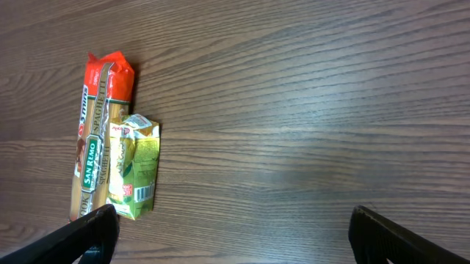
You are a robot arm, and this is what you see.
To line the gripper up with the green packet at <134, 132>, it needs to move 13.1 cm to the left.
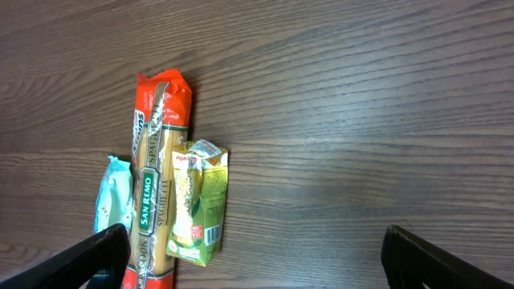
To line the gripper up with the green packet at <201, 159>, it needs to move 5.9 cm to the left.
